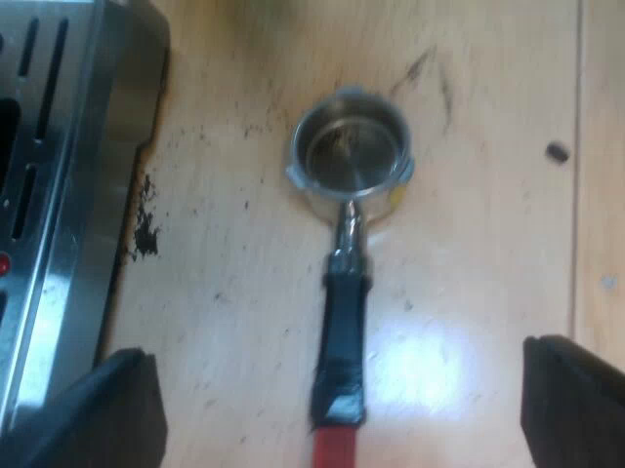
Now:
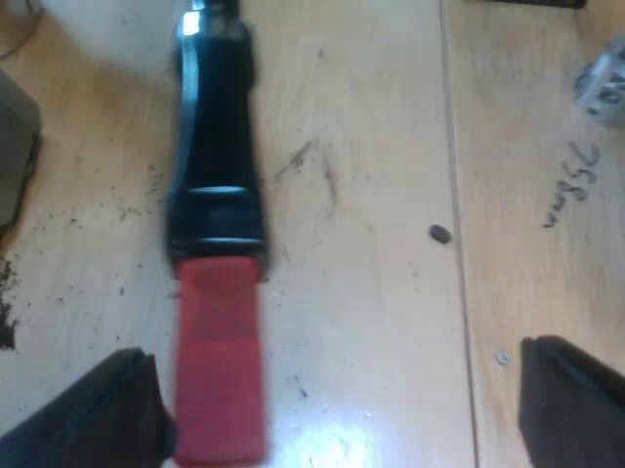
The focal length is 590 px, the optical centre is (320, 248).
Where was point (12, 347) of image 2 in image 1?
[155, 252]
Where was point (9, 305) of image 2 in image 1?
[150, 215]
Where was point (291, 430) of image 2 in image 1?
[397, 337]
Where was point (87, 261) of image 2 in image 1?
[216, 176]
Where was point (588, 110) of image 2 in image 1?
out of view
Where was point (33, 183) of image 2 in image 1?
[166, 100]
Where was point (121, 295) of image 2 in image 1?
[246, 209]
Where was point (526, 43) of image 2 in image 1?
out of view
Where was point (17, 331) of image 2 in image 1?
[158, 238]
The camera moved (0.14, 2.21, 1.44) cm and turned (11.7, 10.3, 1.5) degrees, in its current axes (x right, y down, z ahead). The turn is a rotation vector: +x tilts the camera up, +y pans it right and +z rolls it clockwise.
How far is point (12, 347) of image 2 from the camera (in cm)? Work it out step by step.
In image 1: (155, 252)
Lens distortion: small
Corrected for the turn = (155, 252) rotated by (-11.7, -10.3, -1.5) degrees = (29, 386)
Shift in y = 386 − 347 = 39 px
Pixels from centre = 386 − 248 = 138 px
Depth = (focal length × move down − pixels from centre × move ahead) / shift = (590 × 2.21 − 138 × 1.44) / 39 = (1303.9 − 198.72) / 39 = 1105.18 / 39 = 28.3 cm
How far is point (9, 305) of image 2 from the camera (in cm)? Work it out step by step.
In image 1: (150, 215)
Lens distortion: small
Corrected for the turn = (150, 215) rotated by (-11.7, -10.3, -1.5) degrees = (25, 345)
Shift in y = 345 − 305 = 40 px
Pixels from centre = 345 − 248 = 97 px
Depth = (focal length × move down − pixels from centre × move ahead) / shift = (590 × 2.21 − 97 × 1.44) / 40 = (1303.9 − 139.68) / 40 = 1164.22 / 40 = 29.1 cm
